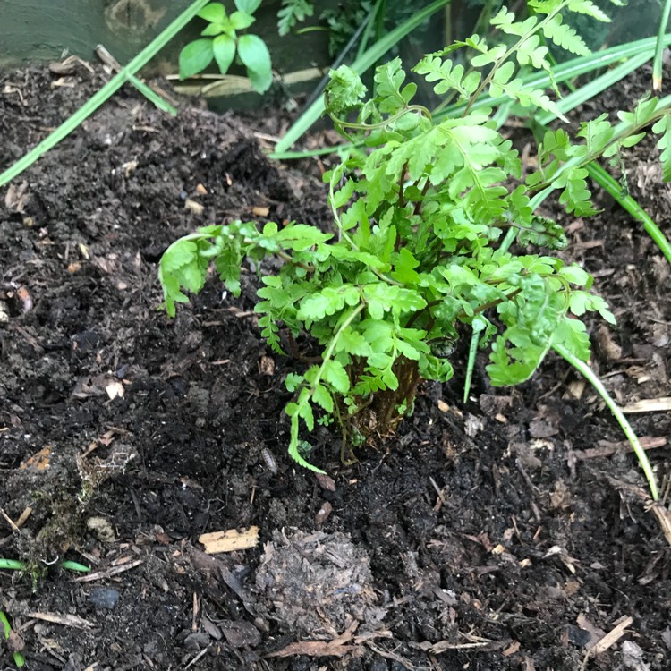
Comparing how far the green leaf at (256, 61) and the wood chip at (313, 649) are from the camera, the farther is the green leaf.
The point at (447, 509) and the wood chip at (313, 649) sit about 10 cm from each other.
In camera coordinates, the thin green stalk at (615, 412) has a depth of 46 cm.
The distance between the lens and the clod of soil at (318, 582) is 42 cm.
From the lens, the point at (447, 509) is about 45 cm away.
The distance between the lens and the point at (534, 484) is 46 cm.
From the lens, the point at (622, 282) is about 51 cm away.
